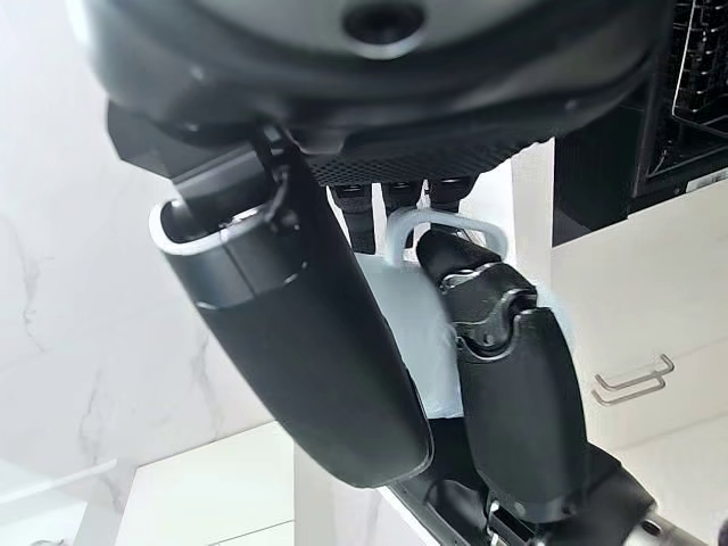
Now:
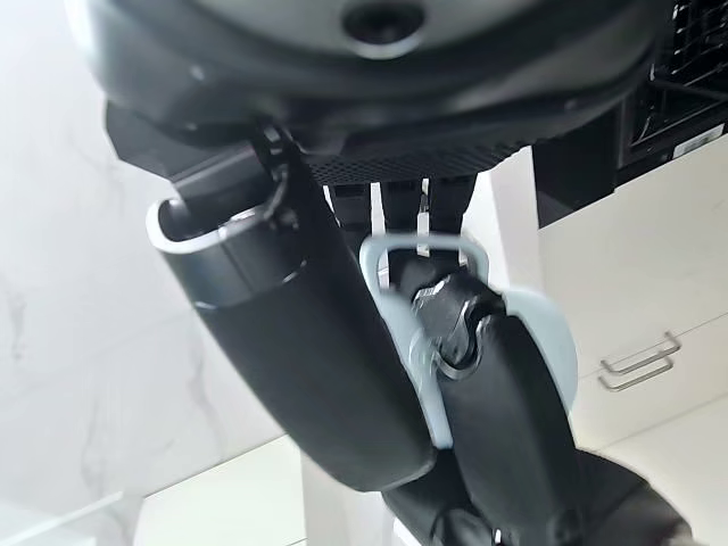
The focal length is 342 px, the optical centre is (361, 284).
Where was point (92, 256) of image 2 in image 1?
[109, 231]
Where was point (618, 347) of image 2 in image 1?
[613, 364]
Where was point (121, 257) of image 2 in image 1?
[137, 234]
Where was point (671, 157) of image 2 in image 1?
[684, 191]
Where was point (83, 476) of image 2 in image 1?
[80, 442]
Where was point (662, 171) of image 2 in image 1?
[674, 203]
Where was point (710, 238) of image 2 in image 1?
[713, 269]
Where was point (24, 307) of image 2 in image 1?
[38, 275]
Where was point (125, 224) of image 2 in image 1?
[145, 202]
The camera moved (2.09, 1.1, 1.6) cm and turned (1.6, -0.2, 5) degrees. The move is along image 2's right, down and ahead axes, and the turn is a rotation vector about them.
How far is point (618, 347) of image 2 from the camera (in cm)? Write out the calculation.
Match in image 1: (613, 364)
Lens distortion: small
With the camera's turn undone = (613, 364) rotated by (-1.6, 0.2, -5) degrees = (623, 352)
Parallax in x = 623 - 618 = 5 px, too small to triangulate
Depth by eye ≈ 60.0 cm
